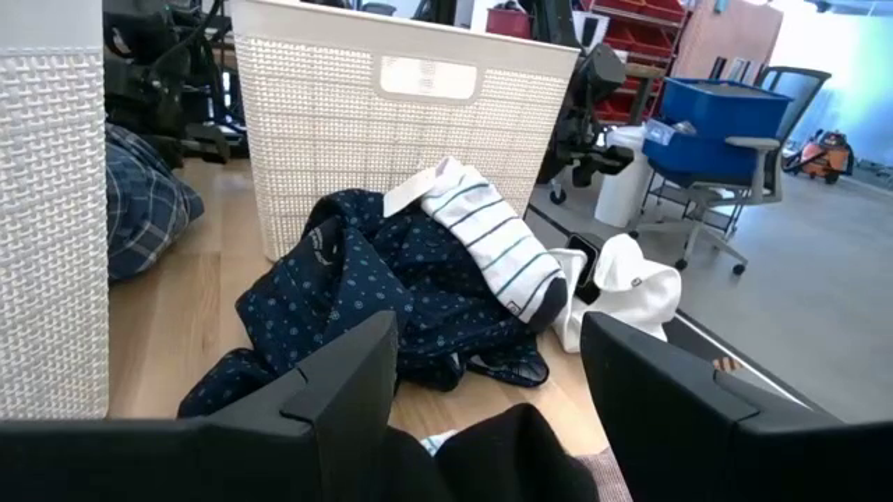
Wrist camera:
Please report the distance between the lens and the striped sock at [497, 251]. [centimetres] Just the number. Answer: 37.2
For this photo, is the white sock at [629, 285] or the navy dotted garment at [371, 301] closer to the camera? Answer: navy dotted garment
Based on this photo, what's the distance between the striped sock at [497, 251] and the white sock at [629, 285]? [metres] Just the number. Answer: 0.140
